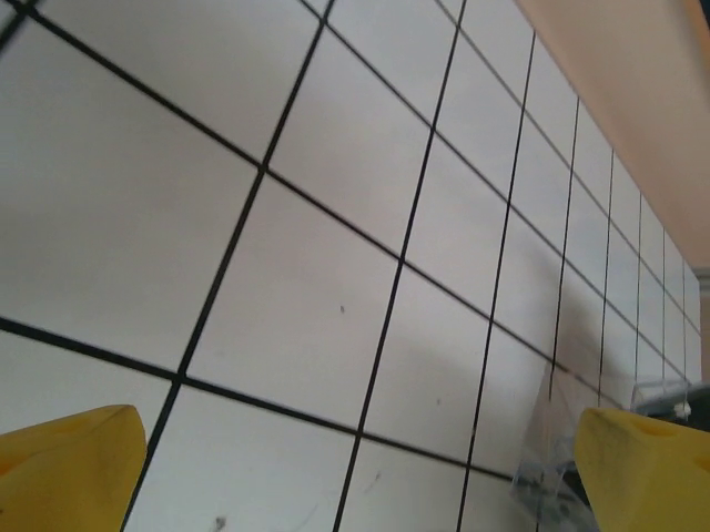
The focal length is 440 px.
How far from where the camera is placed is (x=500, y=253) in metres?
0.34

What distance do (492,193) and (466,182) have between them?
0.109ft

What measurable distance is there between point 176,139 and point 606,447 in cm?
17.8

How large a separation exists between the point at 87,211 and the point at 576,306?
40.5cm

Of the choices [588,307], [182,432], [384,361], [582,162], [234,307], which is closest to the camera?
[182,432]

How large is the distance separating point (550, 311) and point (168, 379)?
322 mm

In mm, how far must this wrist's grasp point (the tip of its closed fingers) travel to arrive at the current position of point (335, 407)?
129

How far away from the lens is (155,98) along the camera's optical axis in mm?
176

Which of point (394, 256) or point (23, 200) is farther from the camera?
point (394, 256)

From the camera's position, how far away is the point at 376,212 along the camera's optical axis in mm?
252

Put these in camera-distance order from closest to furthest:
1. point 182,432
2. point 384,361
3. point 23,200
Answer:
1. point 23,200
2. point 182,432
3. point 384,361

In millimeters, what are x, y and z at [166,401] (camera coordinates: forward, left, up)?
(166, 71, -51)

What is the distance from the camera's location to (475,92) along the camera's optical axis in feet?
1.11

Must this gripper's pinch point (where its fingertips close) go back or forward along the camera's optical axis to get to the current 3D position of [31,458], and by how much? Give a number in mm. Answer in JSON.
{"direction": "back", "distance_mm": 26}

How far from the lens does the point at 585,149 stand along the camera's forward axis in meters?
0.47

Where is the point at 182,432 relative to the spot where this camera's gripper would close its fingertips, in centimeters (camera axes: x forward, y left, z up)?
(7.5, 6.7, -2.9)

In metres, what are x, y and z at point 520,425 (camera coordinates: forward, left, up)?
(0.327, -0.126, -0.117)

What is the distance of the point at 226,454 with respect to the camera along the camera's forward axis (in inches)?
7.05

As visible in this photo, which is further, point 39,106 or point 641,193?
point 641,193

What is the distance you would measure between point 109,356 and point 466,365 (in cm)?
21.4

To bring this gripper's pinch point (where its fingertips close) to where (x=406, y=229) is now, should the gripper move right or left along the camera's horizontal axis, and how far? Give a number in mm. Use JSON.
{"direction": "right", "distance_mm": 31}

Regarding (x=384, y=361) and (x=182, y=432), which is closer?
(x=182, y=432)

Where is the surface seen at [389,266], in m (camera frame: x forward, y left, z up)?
(0.254, -0.021, 0.001)

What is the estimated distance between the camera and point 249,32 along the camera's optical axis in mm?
209

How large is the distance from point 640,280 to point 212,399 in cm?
56.1

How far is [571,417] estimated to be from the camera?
38.3cm

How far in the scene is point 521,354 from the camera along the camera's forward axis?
0.34 metres
